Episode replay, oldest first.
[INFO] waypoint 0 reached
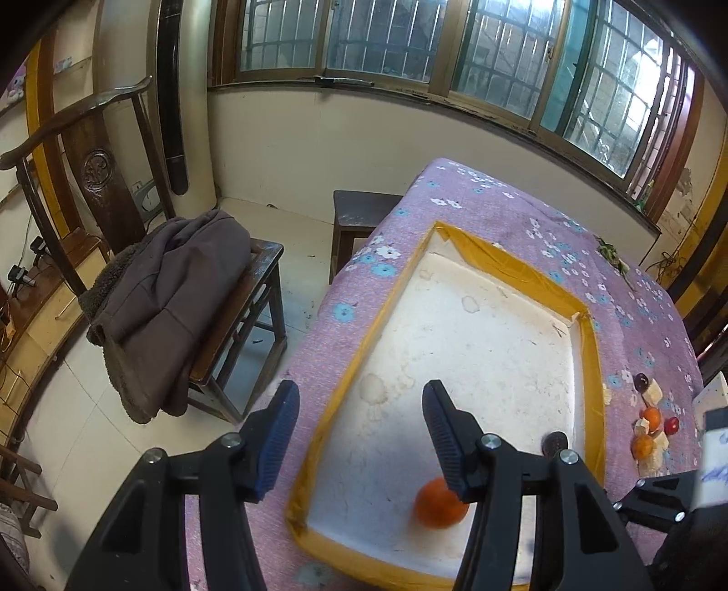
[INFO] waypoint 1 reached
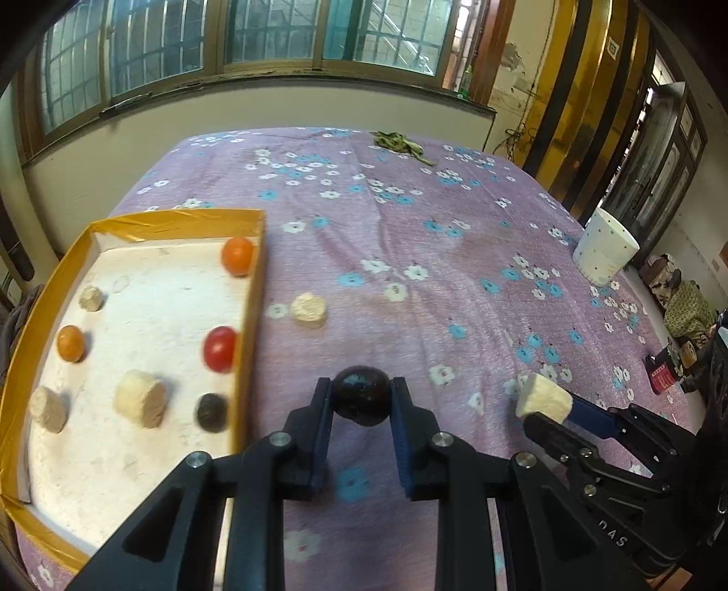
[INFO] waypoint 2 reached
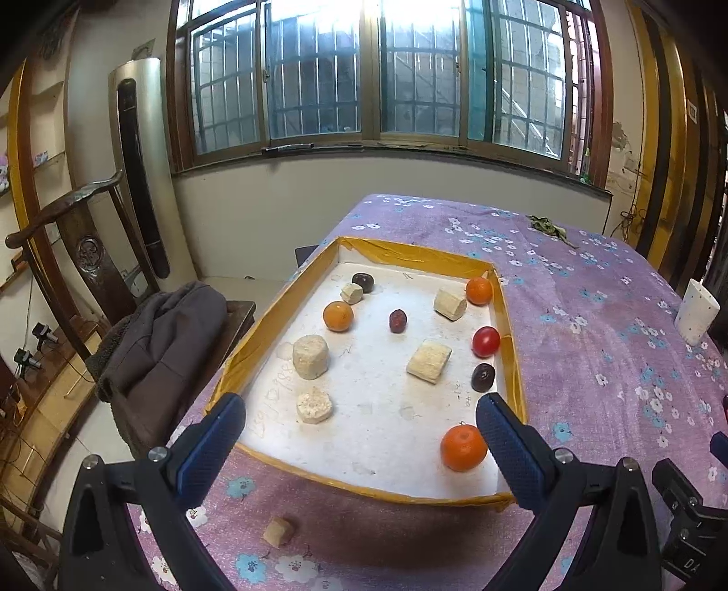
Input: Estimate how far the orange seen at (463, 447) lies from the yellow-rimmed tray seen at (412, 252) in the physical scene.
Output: 27.8 cm
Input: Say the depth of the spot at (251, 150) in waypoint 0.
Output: 139.6 cm
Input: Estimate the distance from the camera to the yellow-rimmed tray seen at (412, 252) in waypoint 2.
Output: 38.1 cm
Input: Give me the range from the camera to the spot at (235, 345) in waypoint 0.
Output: 63.0 cm
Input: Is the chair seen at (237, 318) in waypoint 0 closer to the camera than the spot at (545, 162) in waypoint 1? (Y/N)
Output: Y
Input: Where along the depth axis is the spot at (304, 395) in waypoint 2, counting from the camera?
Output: 21.1 cm
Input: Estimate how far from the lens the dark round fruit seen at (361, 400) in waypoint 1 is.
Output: 10.7 cm
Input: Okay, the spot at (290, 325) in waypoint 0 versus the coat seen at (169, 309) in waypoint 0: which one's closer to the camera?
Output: the coat seen at (169, 309) in waypoint 0
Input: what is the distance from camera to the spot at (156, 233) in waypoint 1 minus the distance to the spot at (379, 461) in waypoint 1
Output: 7.3 cm
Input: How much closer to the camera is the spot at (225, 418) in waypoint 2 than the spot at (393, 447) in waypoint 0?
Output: 8.7 cm
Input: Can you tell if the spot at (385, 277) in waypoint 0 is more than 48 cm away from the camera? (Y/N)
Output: N
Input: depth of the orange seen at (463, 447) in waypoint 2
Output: 16.4 cm
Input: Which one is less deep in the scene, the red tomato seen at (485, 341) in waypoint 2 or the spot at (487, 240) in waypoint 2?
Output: the red tomato seen at (485, 341) in waypoint 2
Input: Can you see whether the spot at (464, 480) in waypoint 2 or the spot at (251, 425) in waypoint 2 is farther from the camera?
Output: the spot at (251, 425) in waypoint 2
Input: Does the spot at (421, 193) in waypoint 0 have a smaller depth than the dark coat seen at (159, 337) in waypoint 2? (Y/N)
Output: Y
